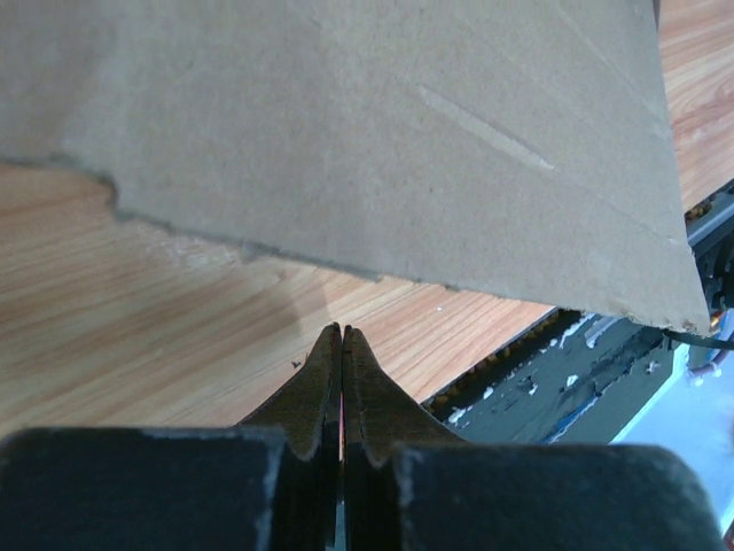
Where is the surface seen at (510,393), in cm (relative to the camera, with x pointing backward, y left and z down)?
(-26.0, -7.5, 6.1)

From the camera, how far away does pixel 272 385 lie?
0.16 m

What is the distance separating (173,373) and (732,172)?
0.46 metres

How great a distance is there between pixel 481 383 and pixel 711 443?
1.592ft

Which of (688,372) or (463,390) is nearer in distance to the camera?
(463,390)

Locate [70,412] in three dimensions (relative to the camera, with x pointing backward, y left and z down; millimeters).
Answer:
(-121, 75, 35)

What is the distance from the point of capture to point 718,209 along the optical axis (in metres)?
0.42

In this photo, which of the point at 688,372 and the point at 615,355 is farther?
the point at 688,372

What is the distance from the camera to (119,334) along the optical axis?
0.410 feet

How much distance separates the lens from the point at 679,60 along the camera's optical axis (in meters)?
0.30

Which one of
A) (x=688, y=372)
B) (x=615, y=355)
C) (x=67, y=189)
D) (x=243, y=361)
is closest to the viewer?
(x=67, y=189)

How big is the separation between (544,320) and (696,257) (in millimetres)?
186

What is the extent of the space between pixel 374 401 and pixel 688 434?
534 millimetres

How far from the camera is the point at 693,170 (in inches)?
14.00

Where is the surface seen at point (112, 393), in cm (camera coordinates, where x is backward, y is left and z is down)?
(-12.7, 6.7, 3.1)

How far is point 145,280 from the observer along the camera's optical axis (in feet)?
0.41

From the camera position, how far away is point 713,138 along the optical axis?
367 mm

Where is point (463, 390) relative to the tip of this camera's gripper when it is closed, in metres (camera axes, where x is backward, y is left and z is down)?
(-0.092, -0.054, 0.037)

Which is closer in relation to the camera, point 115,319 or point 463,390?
point 115,319

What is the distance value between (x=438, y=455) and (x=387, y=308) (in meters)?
0.15

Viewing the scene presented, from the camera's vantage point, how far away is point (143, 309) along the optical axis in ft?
0.42

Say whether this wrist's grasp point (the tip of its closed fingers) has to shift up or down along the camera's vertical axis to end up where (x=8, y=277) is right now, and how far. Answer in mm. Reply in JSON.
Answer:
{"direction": "up", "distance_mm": 18}

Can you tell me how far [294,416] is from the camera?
0.269 feet

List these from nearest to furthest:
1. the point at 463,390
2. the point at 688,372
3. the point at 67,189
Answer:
the point at 67,189
the point at 463,390
the point at 688,372

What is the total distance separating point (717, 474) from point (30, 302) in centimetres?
76.6

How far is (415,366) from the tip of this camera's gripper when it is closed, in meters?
0.07

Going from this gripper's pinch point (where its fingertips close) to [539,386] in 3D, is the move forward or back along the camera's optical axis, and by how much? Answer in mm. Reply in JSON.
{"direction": "forward", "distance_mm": 130}
